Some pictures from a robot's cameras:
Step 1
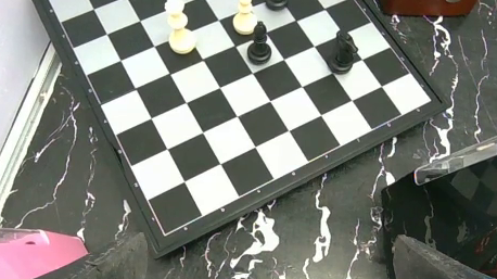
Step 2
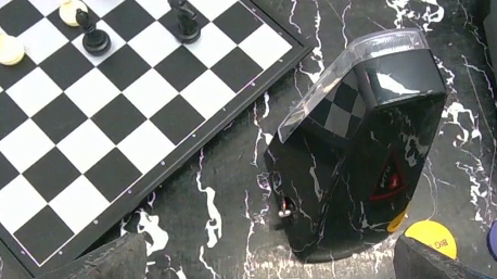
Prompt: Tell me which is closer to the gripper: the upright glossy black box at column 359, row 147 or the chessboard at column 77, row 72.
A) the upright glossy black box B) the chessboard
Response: A

